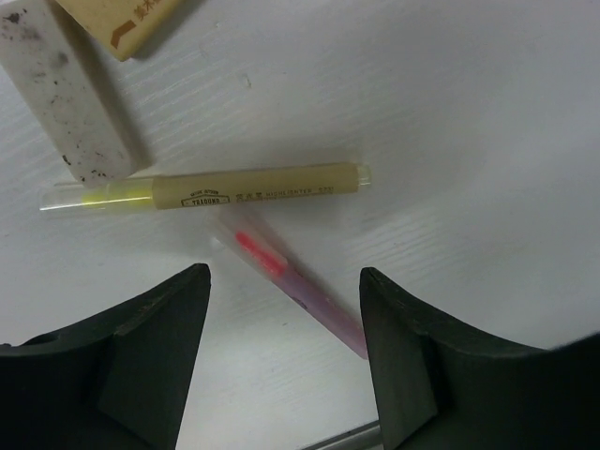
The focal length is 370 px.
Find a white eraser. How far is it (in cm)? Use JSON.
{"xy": [40, 61], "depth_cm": 10.2}
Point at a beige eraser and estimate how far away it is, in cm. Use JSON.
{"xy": [122, 23], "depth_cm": 10.0}
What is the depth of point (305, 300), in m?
0.176
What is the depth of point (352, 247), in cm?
16.5
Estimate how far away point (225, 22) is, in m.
0.113
